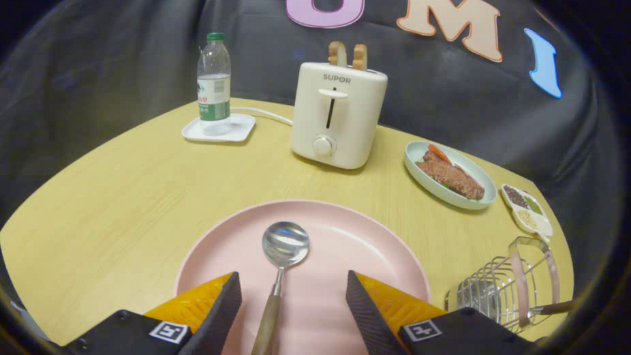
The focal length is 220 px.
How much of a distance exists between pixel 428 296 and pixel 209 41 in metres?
0.525

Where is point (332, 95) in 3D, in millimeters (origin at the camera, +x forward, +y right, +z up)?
(273, 23, 124)

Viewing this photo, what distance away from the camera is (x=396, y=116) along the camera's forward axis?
63.6 cm

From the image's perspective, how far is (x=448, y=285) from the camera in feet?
0.641

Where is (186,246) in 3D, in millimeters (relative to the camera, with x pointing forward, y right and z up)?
(196, -135, -82)

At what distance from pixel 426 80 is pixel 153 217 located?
2.385ft

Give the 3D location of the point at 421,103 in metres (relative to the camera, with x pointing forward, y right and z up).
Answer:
(0.585, 0.322, 0.256)

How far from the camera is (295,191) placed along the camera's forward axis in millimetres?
303

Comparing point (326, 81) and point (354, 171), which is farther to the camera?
point (354, 171)

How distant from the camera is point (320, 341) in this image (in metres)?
0.132

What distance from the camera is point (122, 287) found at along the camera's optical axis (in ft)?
0.426

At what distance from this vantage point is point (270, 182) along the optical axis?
31.4 cm

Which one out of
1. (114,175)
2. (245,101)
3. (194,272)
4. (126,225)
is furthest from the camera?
(245,101)

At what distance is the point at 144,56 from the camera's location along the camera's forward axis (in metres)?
0.533

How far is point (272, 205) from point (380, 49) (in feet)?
1.973

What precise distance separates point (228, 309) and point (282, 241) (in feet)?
0.351

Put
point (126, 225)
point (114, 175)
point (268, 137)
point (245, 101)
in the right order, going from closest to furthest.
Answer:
point (126, 225)
point (114, 175)
point (268, 137)
point (245, 101)

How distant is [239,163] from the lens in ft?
1.127

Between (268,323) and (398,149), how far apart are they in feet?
1.479

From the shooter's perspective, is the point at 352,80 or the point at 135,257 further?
the point at 352,80

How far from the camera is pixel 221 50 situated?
0.325 meters

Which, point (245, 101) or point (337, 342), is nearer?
point (337, 342)

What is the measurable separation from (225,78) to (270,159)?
0.680ft
